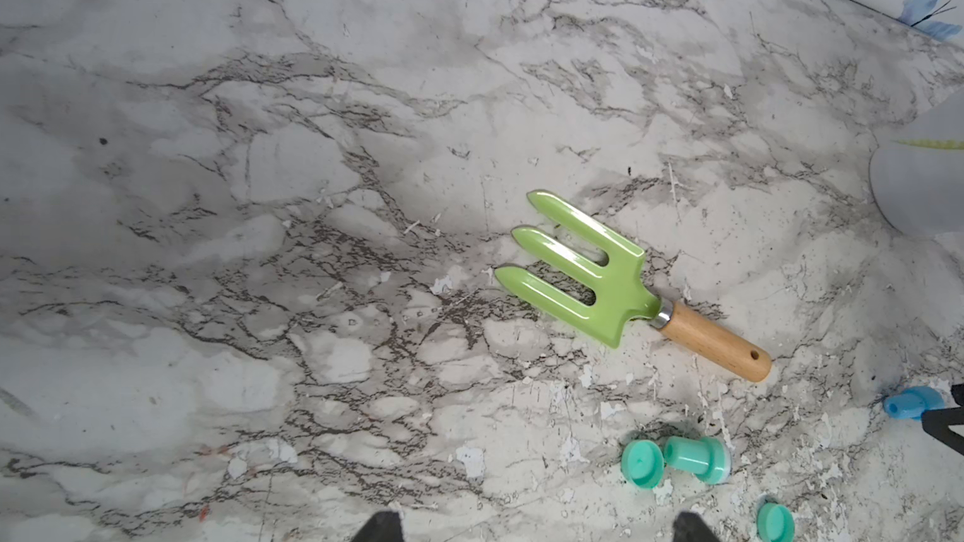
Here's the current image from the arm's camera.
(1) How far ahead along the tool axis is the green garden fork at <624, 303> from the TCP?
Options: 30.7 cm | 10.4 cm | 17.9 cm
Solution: 17.9 cm
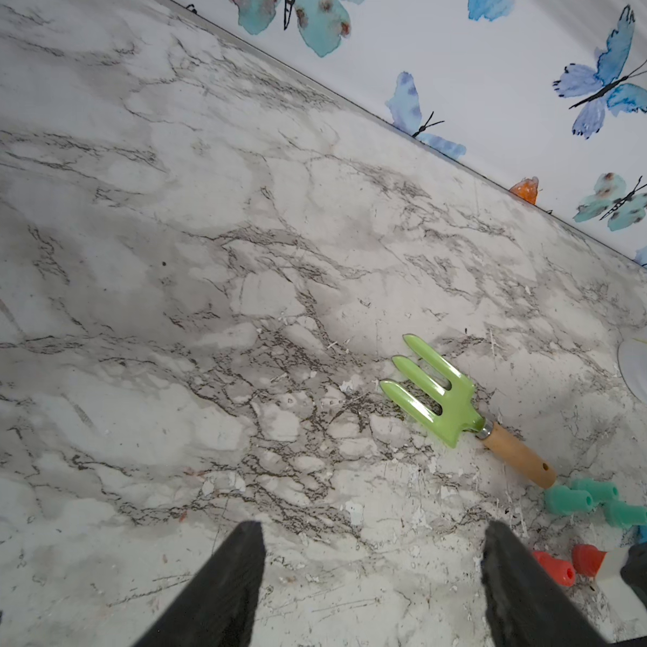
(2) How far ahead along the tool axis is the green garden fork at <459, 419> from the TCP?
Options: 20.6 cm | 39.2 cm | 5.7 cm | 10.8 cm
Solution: 20.6 cm
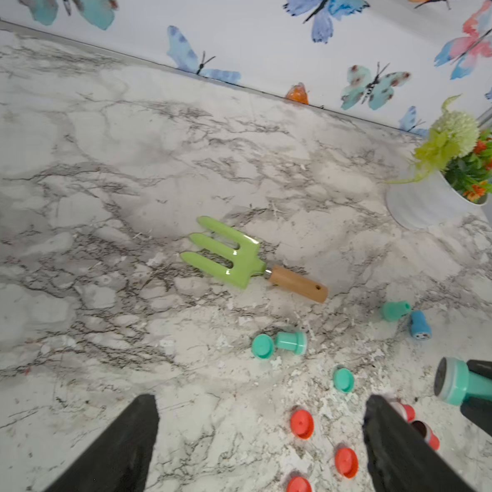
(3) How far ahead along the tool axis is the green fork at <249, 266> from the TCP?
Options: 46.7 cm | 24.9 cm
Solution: 24.9 cm
